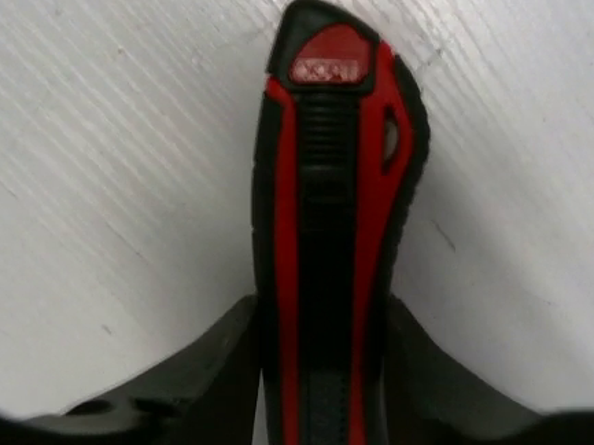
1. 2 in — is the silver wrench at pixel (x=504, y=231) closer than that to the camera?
Can't see any silver wrench
